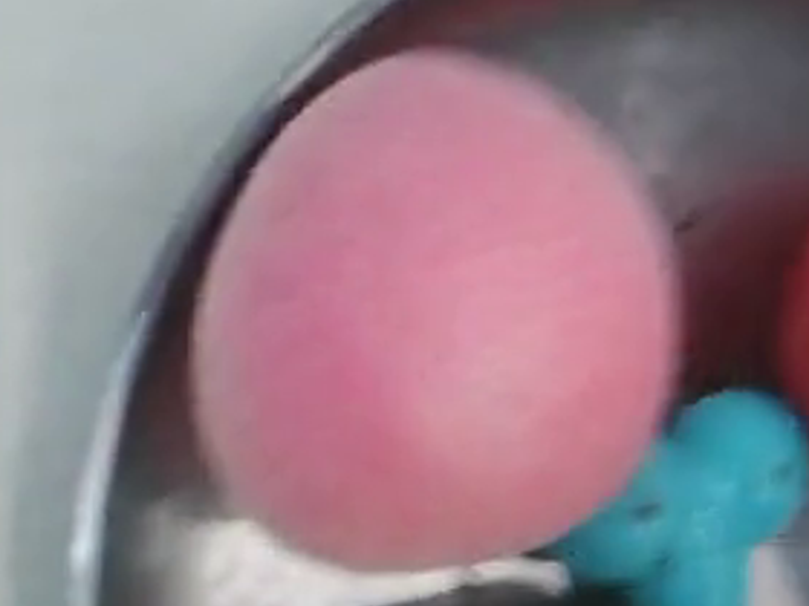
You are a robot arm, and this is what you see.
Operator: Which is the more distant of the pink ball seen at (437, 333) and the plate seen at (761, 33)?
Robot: The plate
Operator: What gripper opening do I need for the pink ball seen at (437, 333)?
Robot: 7.7 cm
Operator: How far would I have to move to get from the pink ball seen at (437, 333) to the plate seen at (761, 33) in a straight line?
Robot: 13.2 cm
